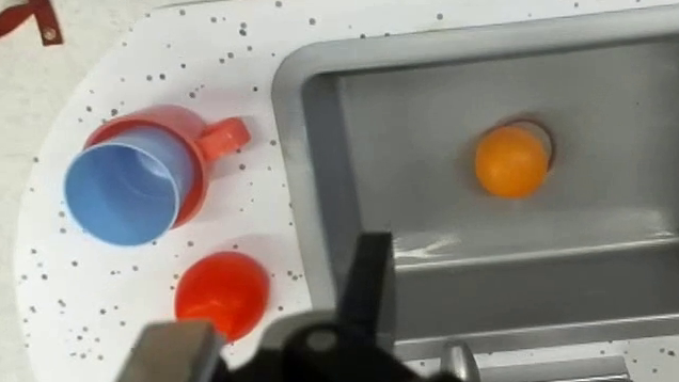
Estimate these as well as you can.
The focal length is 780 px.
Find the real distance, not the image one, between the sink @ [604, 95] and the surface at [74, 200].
Approx. 28.4cm.

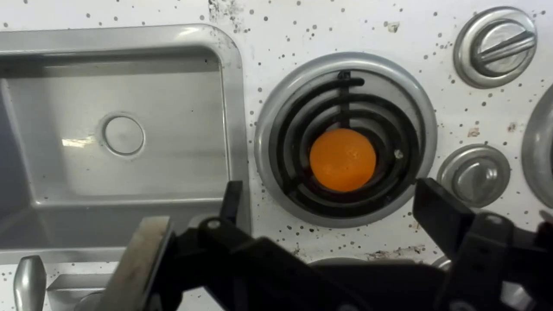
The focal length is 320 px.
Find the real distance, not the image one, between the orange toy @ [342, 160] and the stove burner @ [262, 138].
Approx. 6.4cm.

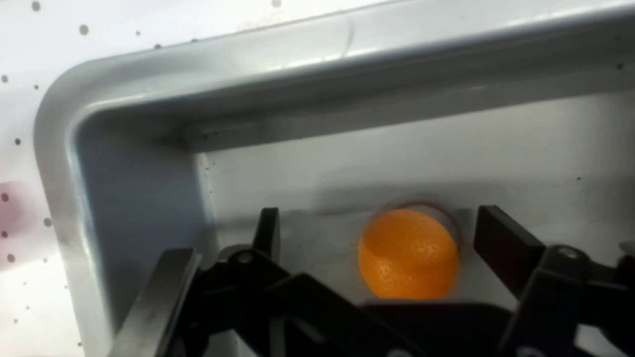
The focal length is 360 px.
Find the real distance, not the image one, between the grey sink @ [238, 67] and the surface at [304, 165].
Approx. 7.9cm.

